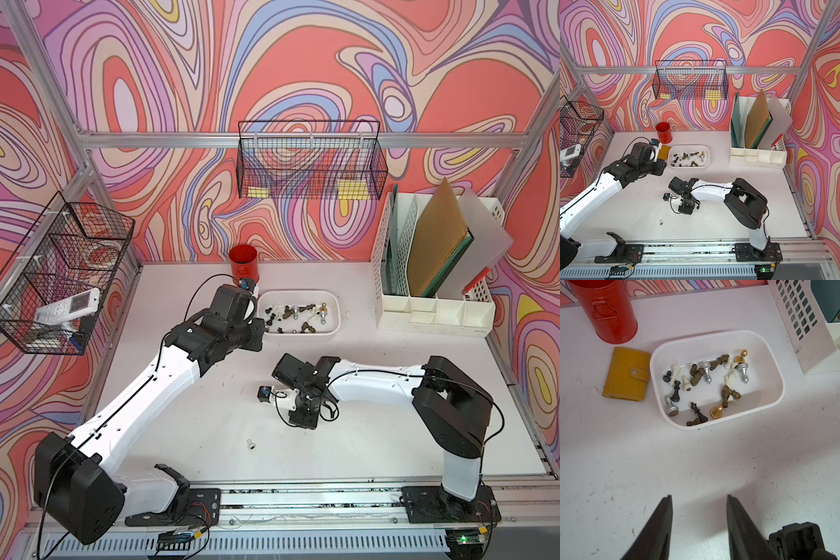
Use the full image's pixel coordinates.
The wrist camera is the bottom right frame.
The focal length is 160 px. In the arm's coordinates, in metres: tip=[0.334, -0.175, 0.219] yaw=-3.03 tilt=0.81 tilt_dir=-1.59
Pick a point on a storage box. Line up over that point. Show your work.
Storage box: at (779, 381)
Where the gripper would land: (682, 485)
Gap right in the image ≈ 0.185 m
Gap up in the image ≈ 0.182 m
Image right, in the arm's axes = (cos(yaw), sin(yaw)) = (cos(-3.03), sin(-3.03)) = (-0.994, -0.111)
Image up, in the arm's axes = (-sin(yaw), cos(yaw)) = (0.111, -0.994)
Move = gap right · image right + gap up · image up = 0.185 · (-0.994, -0.111) + 0.182 · (0.111, -0.994) = (-0.164, -0.201) m
New position = tip + move = (0.334, -0.175) + (-0.164, -0.201) = (0.170, -0.376) m
Length of the move = √((-0.164)² + (-0.201)²) = 0.259 m
Lined up before the move (within 0.02 m)? 0.259 ≥ 0.02, so no
